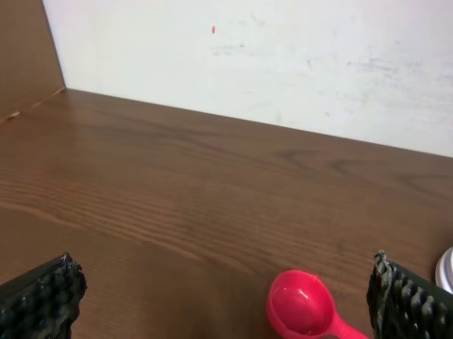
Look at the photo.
Can you see if the scoop at x=305, y=318 is left of the fingertips? no
Tell me whether the jaws would still fall short of the scoop at x=305, y=318 once pushed 7 centimeters along their axis. yes
Estimate the vertical offset, in the end effector's frame, from the end-effector axis to the scoop at x=305, y=318. I need it in cm. Use a full sentence. Relative to where the jaws point in the wrist view, the scoop at x=305, y=318 is 19.3 centimeters down.
